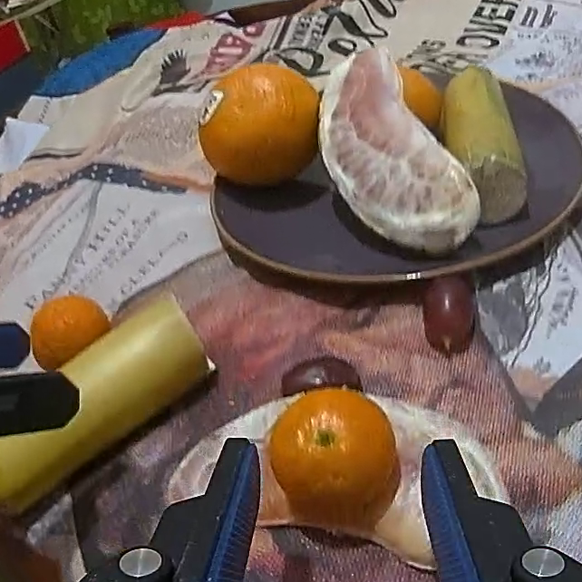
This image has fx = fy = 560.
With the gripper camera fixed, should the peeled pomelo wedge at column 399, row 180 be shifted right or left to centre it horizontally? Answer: left
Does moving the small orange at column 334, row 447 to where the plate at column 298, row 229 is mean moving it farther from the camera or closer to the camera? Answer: farther
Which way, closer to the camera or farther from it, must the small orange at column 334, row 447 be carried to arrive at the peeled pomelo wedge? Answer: farther
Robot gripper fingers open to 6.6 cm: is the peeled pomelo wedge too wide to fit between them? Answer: no
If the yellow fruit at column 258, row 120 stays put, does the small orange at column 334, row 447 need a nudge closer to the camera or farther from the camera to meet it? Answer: farther
